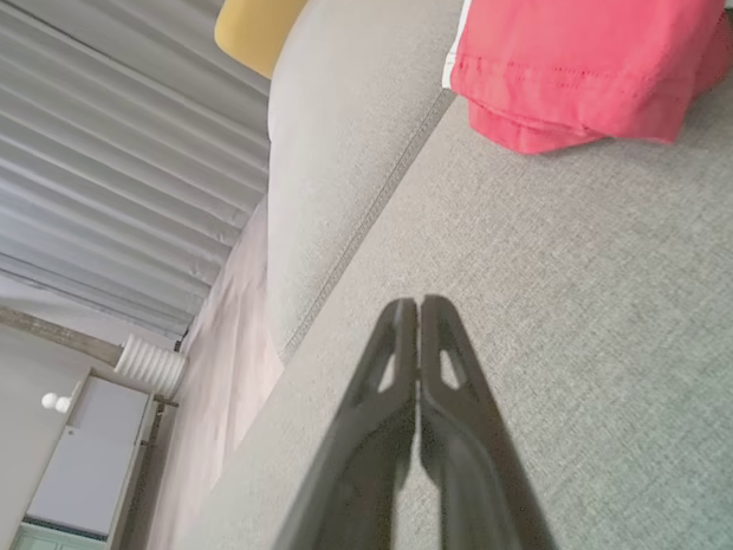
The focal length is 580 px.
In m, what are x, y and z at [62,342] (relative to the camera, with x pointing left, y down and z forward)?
(1.774, 0.395, 3.543)

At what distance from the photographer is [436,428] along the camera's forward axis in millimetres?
76

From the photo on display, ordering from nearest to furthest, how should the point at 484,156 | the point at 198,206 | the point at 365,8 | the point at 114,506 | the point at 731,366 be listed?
the point at 731,366 < the point at 484,156 < the point at 365,8 < the point at 114,506 < the point at 198,206

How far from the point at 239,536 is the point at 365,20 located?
80.3cm

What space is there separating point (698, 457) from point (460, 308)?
0.416 ft

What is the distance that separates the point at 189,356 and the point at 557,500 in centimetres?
371.2

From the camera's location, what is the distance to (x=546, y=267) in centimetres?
21.6

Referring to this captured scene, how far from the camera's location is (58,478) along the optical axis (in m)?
2.526

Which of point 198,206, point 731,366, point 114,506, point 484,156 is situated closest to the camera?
point 731,366

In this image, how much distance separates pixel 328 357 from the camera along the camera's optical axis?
14.86 inches

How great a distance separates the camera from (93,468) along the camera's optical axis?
265.6 centimetres

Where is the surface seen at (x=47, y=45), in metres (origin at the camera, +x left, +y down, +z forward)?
(1.806, -1.306, 3.411)

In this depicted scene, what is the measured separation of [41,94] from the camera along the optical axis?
11.536 ft

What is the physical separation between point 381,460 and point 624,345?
124 mm

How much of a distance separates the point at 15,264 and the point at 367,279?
165.67 inches

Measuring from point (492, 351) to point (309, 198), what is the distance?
1.764 ft

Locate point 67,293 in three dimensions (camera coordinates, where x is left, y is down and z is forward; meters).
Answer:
(1.994, 0.127, 4.059)

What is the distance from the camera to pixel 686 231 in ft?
0.550

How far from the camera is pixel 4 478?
2729 millimetres

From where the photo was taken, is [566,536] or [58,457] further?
[58,457]

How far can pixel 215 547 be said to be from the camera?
41.9 cm

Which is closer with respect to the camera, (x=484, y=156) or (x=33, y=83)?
(x=484, y=156)

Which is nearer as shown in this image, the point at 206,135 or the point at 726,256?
the point at 726,256
